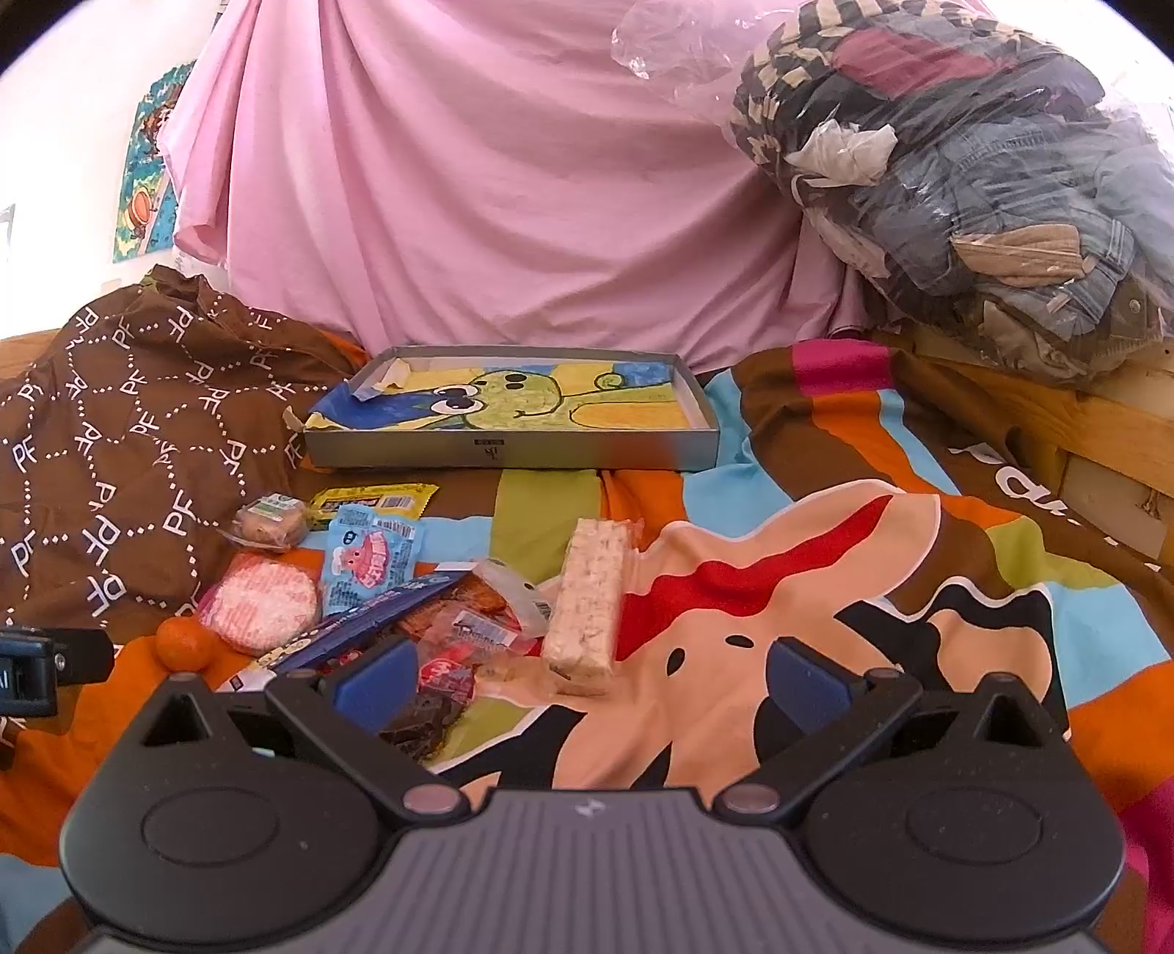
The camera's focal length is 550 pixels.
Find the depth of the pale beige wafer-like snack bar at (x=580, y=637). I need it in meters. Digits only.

0.270

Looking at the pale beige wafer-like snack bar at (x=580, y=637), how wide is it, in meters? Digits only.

0.035

